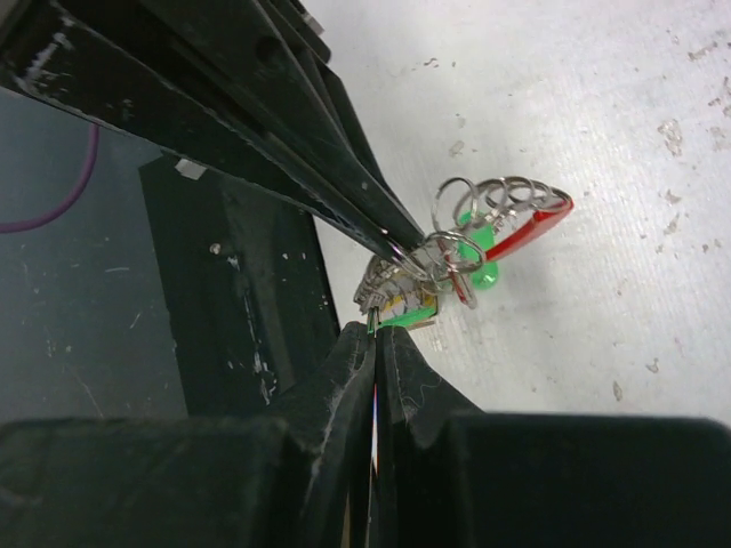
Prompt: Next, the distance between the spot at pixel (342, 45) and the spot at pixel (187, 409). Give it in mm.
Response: Just about 291mm.

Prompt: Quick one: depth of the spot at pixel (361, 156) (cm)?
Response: Close to 18.7cm.

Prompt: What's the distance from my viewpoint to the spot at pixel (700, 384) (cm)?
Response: 26.1cm, roughly.

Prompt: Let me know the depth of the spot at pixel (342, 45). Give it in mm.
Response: It's 350mm away.

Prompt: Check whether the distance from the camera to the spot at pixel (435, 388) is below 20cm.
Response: yes

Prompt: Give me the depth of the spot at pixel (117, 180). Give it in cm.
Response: Looks like 41.7cm.

